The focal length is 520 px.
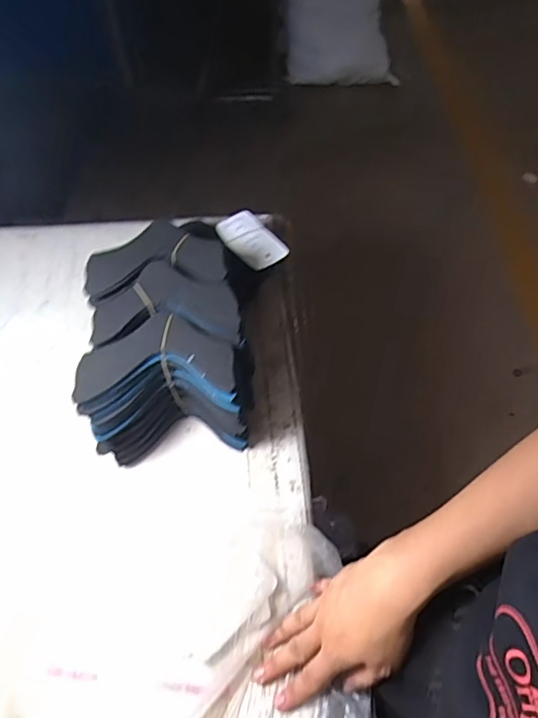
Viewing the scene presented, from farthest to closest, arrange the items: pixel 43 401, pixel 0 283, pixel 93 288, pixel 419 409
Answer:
pixel 419 409 → pixel 0 283 → pixel 43 401 → pixel 93 288

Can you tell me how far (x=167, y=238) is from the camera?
0.604m

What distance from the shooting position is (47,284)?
76.7 cm

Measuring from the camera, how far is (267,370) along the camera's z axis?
27.51 inches

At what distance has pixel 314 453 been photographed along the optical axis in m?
1.897

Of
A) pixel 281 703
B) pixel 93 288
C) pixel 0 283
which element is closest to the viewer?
pixel 281 703

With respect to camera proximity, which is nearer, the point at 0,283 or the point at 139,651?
the point at 139,651

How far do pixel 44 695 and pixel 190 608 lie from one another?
149mm

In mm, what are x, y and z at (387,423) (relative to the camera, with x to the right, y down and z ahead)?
(419, 229, 1843)

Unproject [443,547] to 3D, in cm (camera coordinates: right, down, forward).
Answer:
(13.5, 14.6, 40.1)

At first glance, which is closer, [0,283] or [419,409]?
[0,283]

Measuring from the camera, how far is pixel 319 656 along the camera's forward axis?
455 millimetres

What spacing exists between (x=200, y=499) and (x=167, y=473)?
5.2 centimetres

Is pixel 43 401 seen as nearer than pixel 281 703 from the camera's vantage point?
No

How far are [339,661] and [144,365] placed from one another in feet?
1.047

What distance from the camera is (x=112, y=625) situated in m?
0.528

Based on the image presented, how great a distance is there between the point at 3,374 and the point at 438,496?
1.490m

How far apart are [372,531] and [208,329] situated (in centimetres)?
148.1

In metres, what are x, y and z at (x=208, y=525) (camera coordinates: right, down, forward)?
(-0.068, 0.187, 0.584)

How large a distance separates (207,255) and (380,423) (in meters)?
1.393

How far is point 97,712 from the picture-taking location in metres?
0.475

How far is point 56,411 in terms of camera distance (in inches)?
25.63

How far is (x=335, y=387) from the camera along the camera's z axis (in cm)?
191.3
